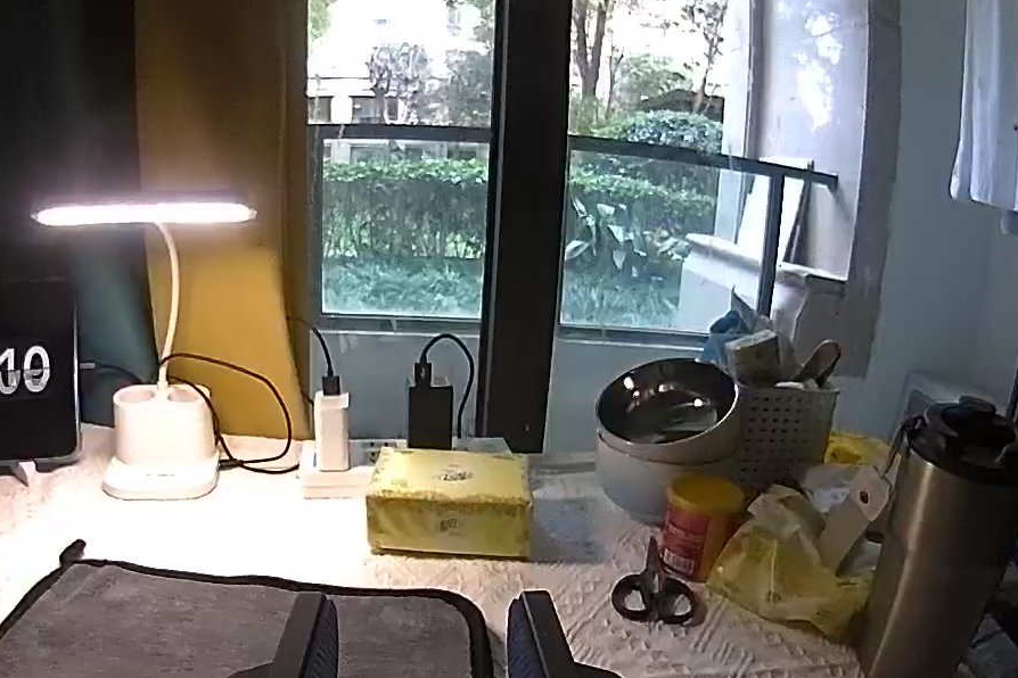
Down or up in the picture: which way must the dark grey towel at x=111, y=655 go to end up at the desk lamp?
up
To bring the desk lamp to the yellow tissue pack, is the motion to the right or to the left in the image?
right
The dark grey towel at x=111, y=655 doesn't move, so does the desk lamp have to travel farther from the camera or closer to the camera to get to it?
closer
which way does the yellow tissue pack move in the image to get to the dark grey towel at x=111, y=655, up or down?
down
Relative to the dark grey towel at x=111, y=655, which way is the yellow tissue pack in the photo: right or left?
right
